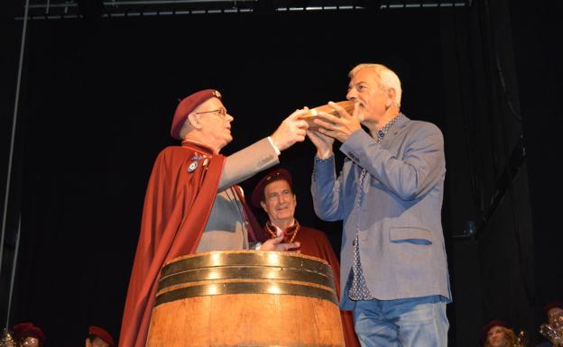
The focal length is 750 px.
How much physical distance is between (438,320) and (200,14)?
14.9 ft

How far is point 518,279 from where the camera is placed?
18.4ft

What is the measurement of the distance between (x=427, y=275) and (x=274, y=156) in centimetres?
76

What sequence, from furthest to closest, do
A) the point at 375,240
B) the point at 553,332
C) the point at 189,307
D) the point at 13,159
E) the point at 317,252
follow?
the point at 13,159 → the point at 317,252 → the point at 553,332 → the point at 375,240 → the point at 189,307

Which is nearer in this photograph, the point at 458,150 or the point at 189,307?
the point at 189,307

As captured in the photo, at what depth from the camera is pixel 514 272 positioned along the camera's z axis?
224 inches

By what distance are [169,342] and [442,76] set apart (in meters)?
4.62

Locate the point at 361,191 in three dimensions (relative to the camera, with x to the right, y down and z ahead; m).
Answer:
(0.31, 0.07, 2.92)

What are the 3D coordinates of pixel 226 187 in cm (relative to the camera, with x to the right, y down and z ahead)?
(-22, 6, 305)

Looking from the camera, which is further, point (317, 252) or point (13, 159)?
point (13, 159)

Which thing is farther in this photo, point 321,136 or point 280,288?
point 321,136

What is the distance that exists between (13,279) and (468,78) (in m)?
4.46

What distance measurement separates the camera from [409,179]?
2660mm

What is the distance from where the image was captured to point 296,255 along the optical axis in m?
2.16

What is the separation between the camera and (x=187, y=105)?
3494 millimetres

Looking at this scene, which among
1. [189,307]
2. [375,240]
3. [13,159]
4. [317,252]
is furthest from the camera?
[13,159]

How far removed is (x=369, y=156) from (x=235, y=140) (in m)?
3.55

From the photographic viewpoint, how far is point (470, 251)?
698cm

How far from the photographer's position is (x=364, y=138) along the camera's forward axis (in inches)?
109

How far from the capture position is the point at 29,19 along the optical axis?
662 centimetres

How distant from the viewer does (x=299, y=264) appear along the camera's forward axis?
2.15 meters

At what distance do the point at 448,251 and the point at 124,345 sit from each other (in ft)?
11.7

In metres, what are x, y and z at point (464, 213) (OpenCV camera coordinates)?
(1.73, 0.37, 7.05)
